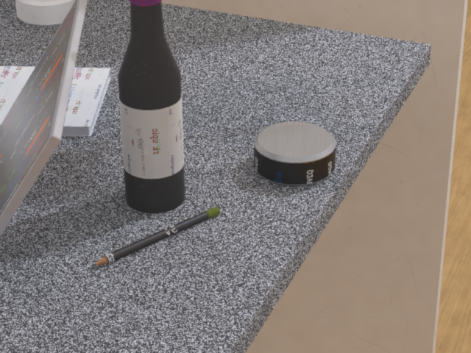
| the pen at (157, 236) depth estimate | 117 cm |
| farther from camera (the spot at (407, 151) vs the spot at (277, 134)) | the spot at (407, 151) |
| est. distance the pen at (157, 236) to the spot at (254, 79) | 37 cm |
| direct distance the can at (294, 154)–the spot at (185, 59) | 33 cm |
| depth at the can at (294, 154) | 125 cm |
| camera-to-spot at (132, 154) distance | 119 cm |
